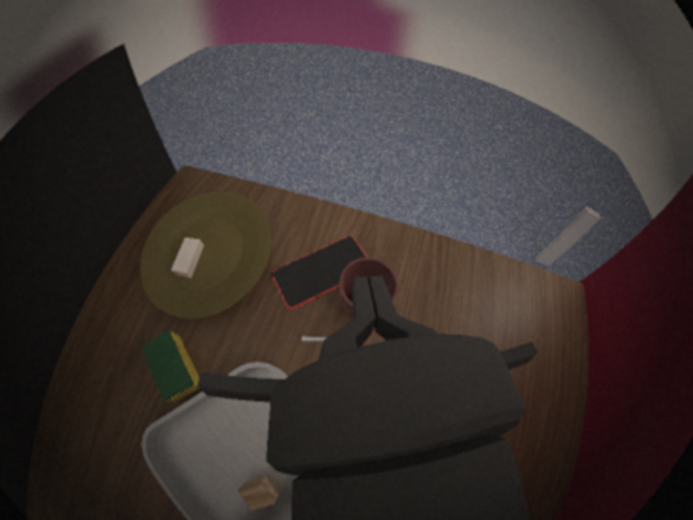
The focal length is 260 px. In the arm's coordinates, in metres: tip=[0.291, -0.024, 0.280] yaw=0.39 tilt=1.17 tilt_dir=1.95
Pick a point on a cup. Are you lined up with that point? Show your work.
Cup: pixel (365, 269)
Where the gripper would land if lowered straight down: (339, 356)
Error right in the image: about 0.037 m
Error up in the image: about 0.100 m
Image right, in the arm's axes = (cos(yaw), sin(yaw)) = (cos(0.39), sin(0.39)) = (0.925, 0.380)
Image up, in the arm's axes = (-sin(yaw), cos(yaw)) = (-0.380, 0.925)
Move = error right * image right + error up * image up = 0.037 * (0.925, 0.380) + 0.100 * (-0.380, 0.925) = (-0.004, 0.107) m
New position = tip + move = (0.291, -0.024) + (-0.004, 0.107) = (0.287, 0.083) m
Distance to move = sqrt((-0.004)^2 + 0.107^2) = 0.107 m
Lined up (within 0.02 m)? 0.107 >= 0.02, so no
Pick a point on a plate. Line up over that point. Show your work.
Plate: pixel (220, 256)
Where the gripper would land if lowered straight down: (339, 356)
Error right in the image: about -0.187 m
Error up in the image: about 0.157 m
Image right, in the arm's axes = (cos(yaw), sin(yaw)) = (cos(0.39), sin(0.39)) = (0.925, 0.380)
Image up, in the arm's axes = (-sin(yaw), cos(yaw)) = (-0.380, 0.925)
Move = error right * image right + error up * image up = -0.187 * (0.925, 0.380) + 0.157 * (-0.380, 0.925) = (-0.233, 0.074) m
New position = tip + move = (0.291, -0.024) + (-0.233, 0.074) = (0.058, 0.050) m
Distance to move = sqrt((-0.233)^2 + 0.074^2) = 0.244 m
Lined up before moving (within 0.02 m)? 0.244 >= 0.02, so no
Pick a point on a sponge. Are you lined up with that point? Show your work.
Sponge: pixel (170, 367)
Where the gripper would land if lowered straight down: (339, 356)
Error right in the image: about -0.227 m
Error up in the image: about -0.031 m
Image right, in the arm's axes = (cos(yaw), sin(yaw)) = (cos(0.39), sin(0.39)) = (0.925, 0.380)
Image up, in the arm's axes = (-sin(yaw), cos(yaw)) = (-0.380, 0.925)
Move = error right * image right + error up * image up = -0.227 * (0.925, 0.380) + (-0.031) * (-0.380, 0.925) = (-0.198, -0.115) m
New position = tip + move = (0.291, -0.024) + (-0.198, -0.115) = (0.093, -0.139) m
Distance to move = sqrt((-0.198)^2 + (-0.115)^2) = 0.229 m
Lined up (within 0.02 m)? 0.229 >= 0.02, so no
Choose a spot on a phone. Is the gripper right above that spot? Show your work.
Phone: pixel (316, 272)
Where the gripper would land if lowered straight down: (339, 356)
Error right in the image: about -0.027 m
Error up in the image: about 0.126 m
Image right, in the arm's axes = (cos(yaw), sin(yaw)) = (cos(0.39), sin(0.39)) = (0.925, 0.380)
Image up, in the arm's axes = (-sin(yaw), cos(yaw)) = (-0.380, 0.925)
Move = error right * image right + error up * image up = -0.027 * (0.925, 0.380) + 0.126 * (-0.380, 0.925) = (-0.073, 0.106) m
New position = tip + move = (0.291, -0.024) + (-0.073, 0.106) = (0.218, 0.082) m
Distance to move = sqrt((-0.073)^2 + 0.106^2) = 0.129 m
Lined up (within 0.02 m)? 0.129 >= 0.02, so no
